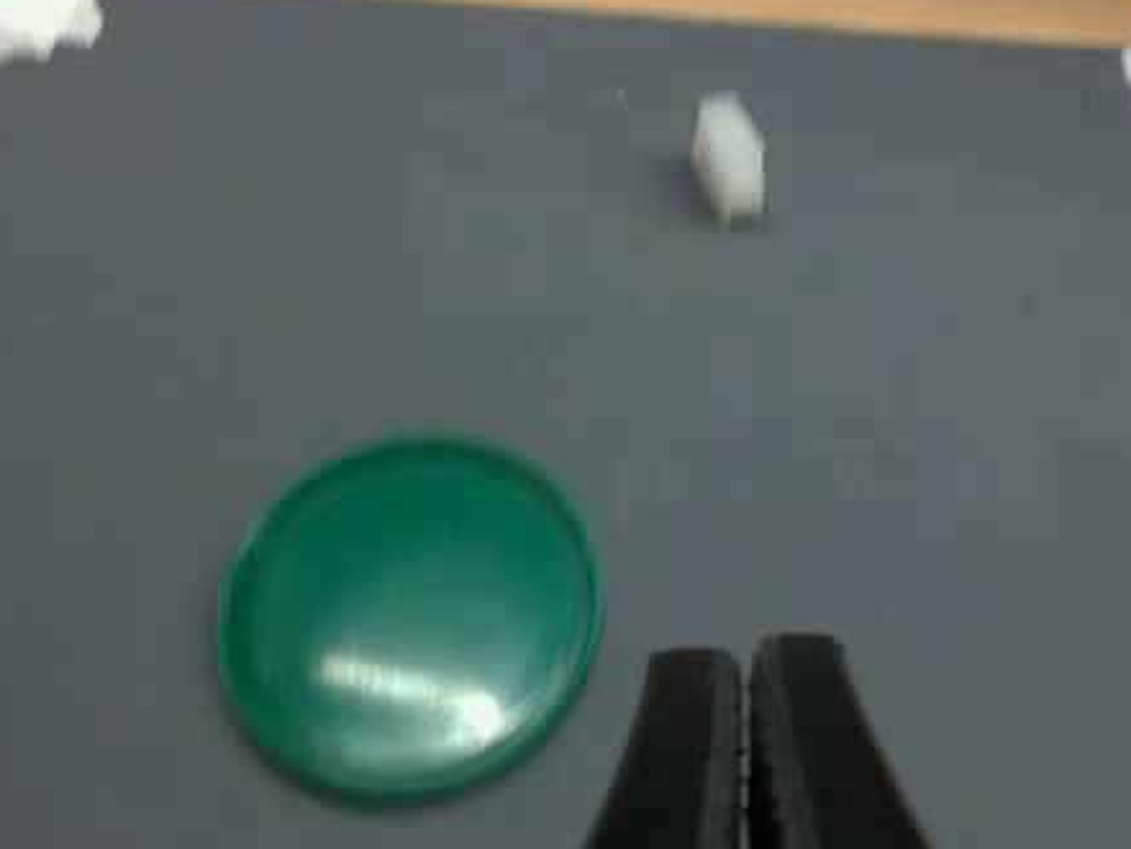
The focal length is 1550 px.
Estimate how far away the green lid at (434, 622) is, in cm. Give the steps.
Actual size ≈ 8.5 cm
Edge pixels: (219, 622), (601, 622)
Apparent size = 601 - 219 = 382 px
Depth = focal length * actual size / apparent size = 1550 * 8.5 / 382 = 34.5 cm
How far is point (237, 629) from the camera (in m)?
0.352
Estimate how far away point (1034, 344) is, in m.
0.408
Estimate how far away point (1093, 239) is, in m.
0.430
